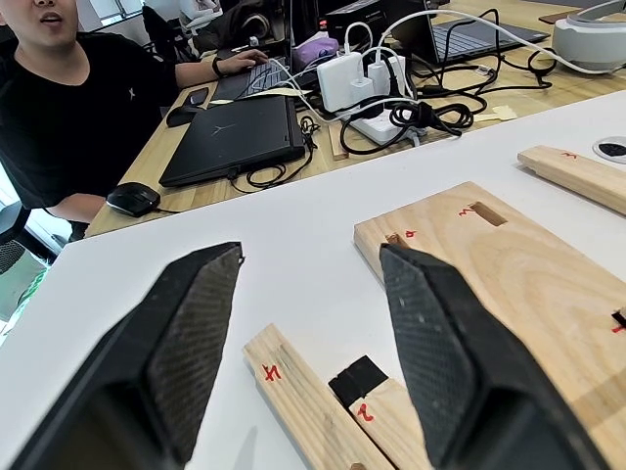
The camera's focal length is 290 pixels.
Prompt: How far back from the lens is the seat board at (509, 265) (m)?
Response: 0.233 m

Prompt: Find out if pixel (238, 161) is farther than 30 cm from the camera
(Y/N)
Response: Y

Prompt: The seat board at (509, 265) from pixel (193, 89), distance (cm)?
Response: 111.9 cm

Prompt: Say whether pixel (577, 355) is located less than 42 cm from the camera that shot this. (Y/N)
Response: Y

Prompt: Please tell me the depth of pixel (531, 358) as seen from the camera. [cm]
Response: 5.3 cm

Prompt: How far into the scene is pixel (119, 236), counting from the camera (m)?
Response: 0.443 m

